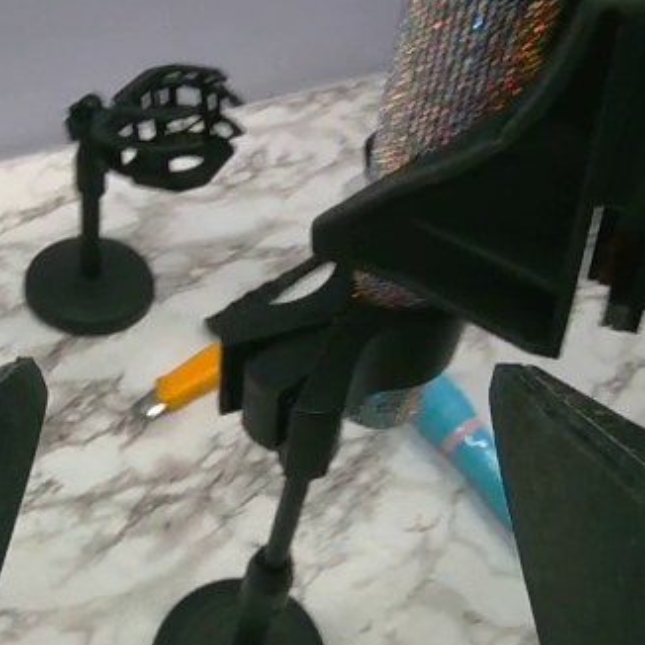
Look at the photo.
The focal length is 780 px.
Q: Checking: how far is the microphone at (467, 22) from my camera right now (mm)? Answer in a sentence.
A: In this image, the depth of the microphone at (467, 22) is roughly 186 millimetres.
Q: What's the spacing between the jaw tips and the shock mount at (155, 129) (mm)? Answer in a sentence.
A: The gap between the jaw tips and the shock mount at (155, 129) is about 396 millimetres.
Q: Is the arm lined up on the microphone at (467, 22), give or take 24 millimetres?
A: no
